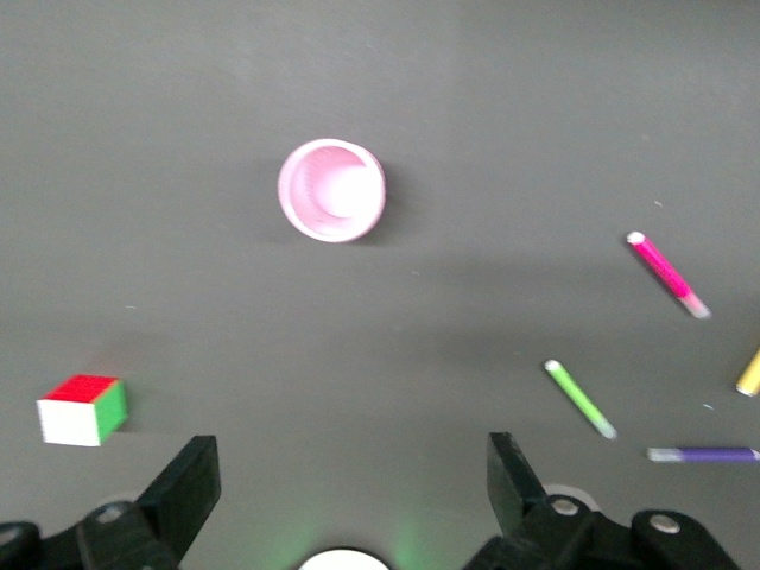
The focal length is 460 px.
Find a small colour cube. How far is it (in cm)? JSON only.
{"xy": [81, 409], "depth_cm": 53.3}
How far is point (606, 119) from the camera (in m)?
0.466
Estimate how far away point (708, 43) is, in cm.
44.1
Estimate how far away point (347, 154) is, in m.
0.475
